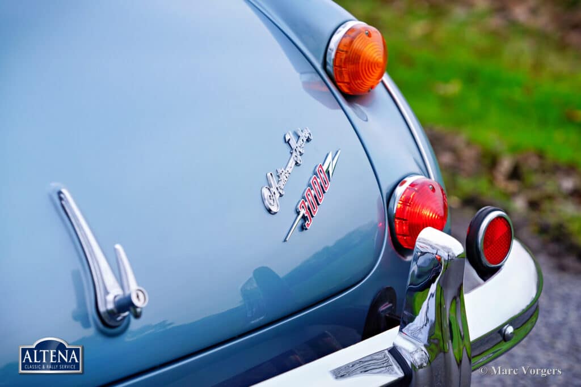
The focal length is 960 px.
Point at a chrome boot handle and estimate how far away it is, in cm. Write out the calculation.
Location: (102, 271)
Edge pixels: (62, 188), (135, 318)
Apparent span = sqrt((135 - 62)^2 + (318 - 188)^2) = 149 px
Real span ≈ 13.9 cm
Depth = focal length * real span / apparent span = 960 * 13.9 / 149 = 89.6 cm
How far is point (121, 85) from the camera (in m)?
0.97
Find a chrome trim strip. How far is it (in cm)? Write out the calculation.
Location: (411, 127)
Edge pixels: (384, 74), (434, 178)
Apparent span = sqrt((434 - 384)^2 + (178 - 74)^2) = 115 px
Real span ≈ 14.6 cm
Depth = focal length * real span / apparent span = 960 * 14.6 / 115 = 121.9 cm
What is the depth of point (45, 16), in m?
0.97
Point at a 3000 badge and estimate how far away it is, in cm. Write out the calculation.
Location: (314, 193)
Edge pixels: (285, 241), (340, 149)
Apparent span = sqrt((340 - 285)^2 + (241 - 149)^2) = 107 px
Real span ≈ 11.7 cm
Depth = focal length * real span / apparent span = 960 * 11.7 / 107 = 105.0 cm
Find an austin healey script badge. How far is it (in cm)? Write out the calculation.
Location: (285, 171)
Edge pixels: (266, 208), (305, 127)
Apparent span = sqrt((305 - 266)^2 + (208 - 127)^2) = 90 px
Real span ≈ 9.6 cm
Depth = focal length * real span / apparent span = 960 * 9.6 / 90 = 102.4 cm
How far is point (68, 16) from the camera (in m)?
0.98
